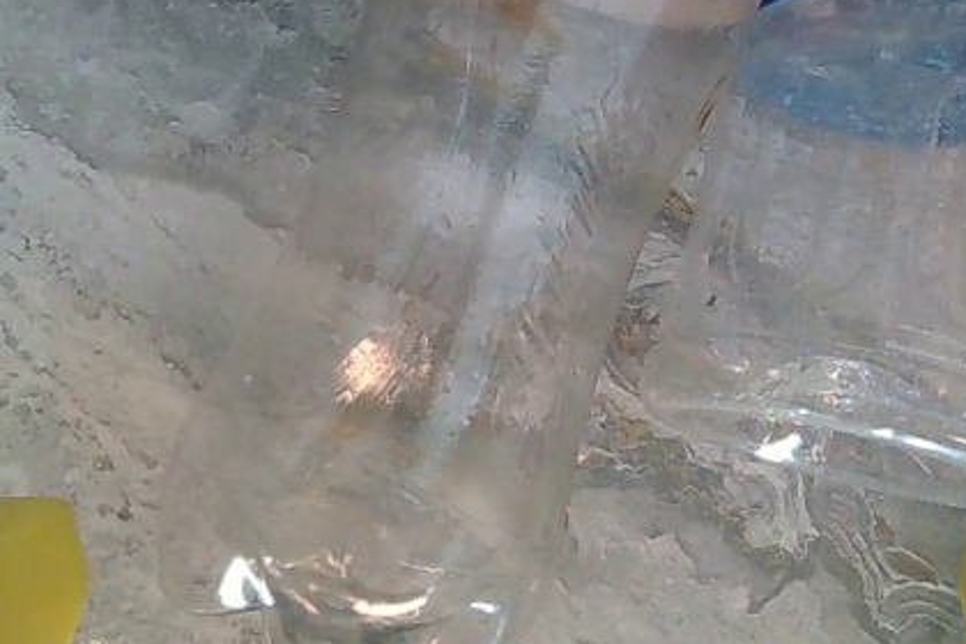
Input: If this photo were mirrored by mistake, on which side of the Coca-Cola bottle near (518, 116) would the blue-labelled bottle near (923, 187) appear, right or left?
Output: left
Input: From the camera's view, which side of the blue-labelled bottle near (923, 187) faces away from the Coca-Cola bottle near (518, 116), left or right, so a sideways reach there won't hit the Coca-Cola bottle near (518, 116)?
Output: right
